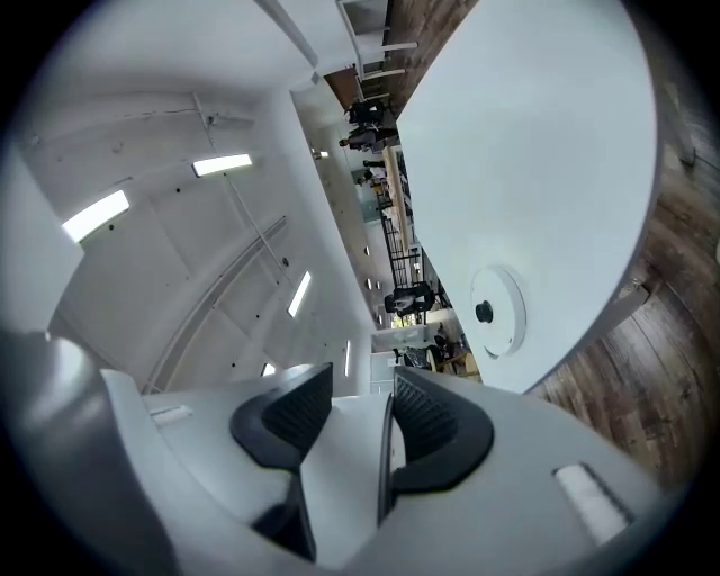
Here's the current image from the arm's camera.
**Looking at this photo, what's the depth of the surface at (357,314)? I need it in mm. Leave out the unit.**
6075

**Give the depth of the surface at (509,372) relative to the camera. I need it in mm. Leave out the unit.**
193

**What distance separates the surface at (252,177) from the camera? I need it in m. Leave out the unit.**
2.774

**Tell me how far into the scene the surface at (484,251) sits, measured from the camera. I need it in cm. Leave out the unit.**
24.1

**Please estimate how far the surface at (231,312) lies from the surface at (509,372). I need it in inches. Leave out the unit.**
123.0

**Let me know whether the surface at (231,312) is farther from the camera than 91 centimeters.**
yes

